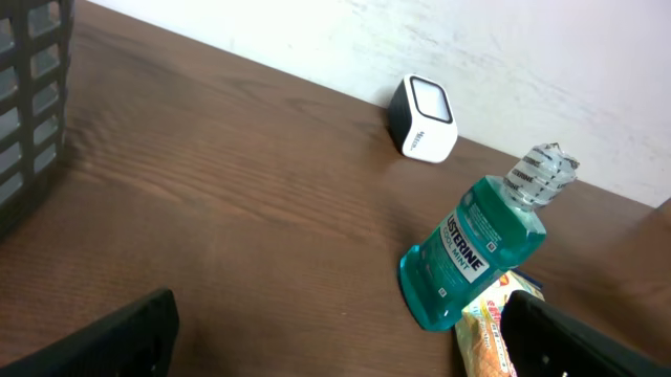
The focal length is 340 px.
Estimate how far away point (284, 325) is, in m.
0.25
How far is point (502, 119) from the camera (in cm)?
67.4
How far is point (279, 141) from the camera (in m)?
0.42
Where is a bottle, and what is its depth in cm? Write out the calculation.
Location: (488, 236)
Edge pixels: (459, 204), (519, 264)
Size in pixels = √((519 - 459)² + (264 - 204)²) = 85 px
Physical size ≈ 6.1 cm
Depth = focal length × physical size / size in pixels = 340 × 6.1 / 85 = 24.4 cm
